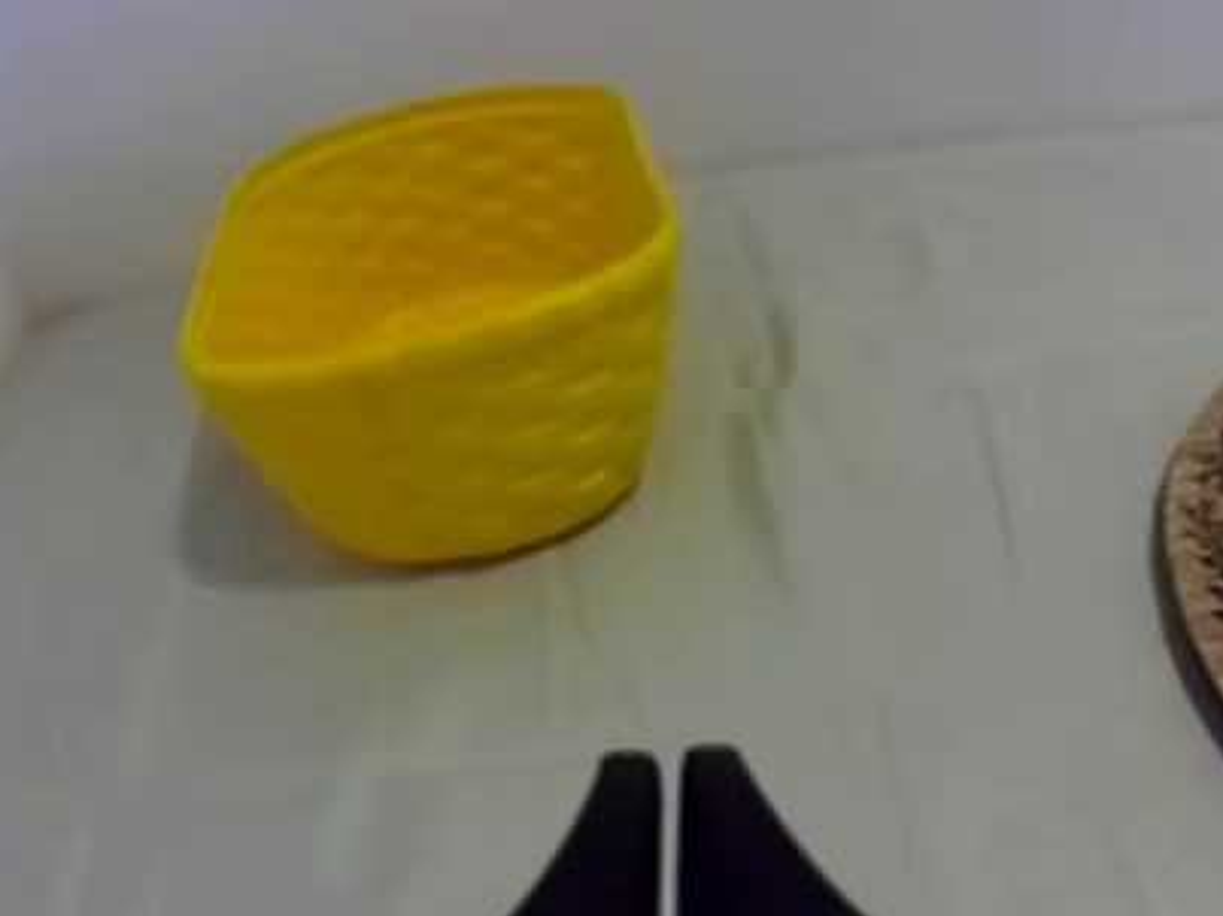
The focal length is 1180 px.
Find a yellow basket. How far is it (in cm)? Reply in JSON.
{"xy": [402, 259], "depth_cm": 57.4}
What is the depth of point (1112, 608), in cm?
40.1
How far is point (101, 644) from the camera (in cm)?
47.3
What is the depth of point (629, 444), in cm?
45.3
